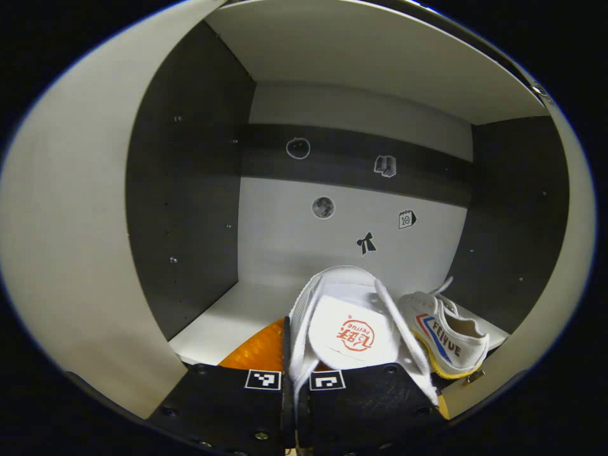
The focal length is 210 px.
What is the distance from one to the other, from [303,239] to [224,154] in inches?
9.02

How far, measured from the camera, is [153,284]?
0.140 m

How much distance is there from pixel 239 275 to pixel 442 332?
1.316 ft

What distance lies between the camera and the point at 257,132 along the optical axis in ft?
1.089

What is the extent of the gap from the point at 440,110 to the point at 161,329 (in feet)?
2.022

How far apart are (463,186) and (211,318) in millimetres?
555

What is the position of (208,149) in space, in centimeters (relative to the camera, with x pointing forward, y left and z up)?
(21.8, 12.0, 11.4)

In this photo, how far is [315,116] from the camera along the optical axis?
318 millimetres

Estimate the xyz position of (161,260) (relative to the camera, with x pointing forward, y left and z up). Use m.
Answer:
(0.154, 0.135, -0.034)

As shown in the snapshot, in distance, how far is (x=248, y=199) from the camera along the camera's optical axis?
1.232 ft

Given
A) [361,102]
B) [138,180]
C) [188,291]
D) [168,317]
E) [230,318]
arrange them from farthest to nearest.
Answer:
1. [361,102]
2. [230,318]
3. [188,291]
4. [168,317]
5. [138,180]

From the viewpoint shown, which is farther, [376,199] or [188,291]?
[376,199]

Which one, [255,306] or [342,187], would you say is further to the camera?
[342,187]

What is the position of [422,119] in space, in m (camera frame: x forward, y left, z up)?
(0.304, -0.240, 0.253)

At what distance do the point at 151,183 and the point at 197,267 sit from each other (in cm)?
14.6

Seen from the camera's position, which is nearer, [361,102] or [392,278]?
[361,102]

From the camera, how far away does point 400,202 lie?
36.3 cm

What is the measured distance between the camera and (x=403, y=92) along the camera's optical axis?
0.921 feet

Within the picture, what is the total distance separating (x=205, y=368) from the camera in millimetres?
59

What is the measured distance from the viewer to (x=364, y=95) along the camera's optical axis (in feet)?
0.975

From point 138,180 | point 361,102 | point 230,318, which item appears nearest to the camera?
point 138,180

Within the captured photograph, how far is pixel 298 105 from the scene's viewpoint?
0.311 metres

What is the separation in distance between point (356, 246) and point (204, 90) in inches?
15.32
